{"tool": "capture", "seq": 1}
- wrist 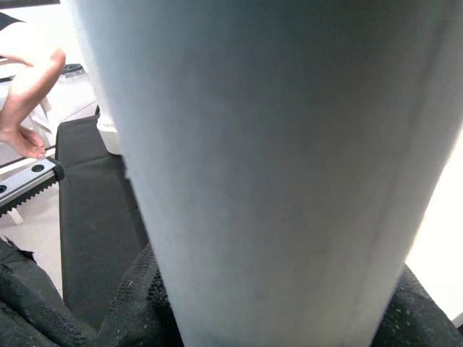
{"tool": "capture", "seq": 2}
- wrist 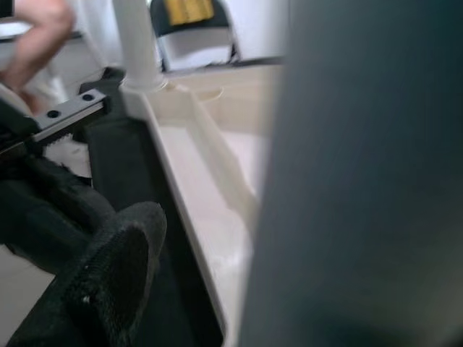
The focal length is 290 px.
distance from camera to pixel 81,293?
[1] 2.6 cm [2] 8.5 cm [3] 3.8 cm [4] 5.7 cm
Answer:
4
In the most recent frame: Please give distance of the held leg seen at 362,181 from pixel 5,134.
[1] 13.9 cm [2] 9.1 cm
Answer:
1
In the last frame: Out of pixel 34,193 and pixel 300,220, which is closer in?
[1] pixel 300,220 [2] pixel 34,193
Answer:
1
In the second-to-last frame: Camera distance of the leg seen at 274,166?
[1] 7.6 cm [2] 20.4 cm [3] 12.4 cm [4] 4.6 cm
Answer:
4
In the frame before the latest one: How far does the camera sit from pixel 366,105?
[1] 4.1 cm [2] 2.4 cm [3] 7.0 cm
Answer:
1
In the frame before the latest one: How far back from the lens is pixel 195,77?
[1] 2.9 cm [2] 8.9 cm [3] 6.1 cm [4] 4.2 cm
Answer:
4
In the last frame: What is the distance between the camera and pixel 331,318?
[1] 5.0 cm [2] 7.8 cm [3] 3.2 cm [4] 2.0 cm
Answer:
2
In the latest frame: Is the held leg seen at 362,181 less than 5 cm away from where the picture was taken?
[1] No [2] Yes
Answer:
1
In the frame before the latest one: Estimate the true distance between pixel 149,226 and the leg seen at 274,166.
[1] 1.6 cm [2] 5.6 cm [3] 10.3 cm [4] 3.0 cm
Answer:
4
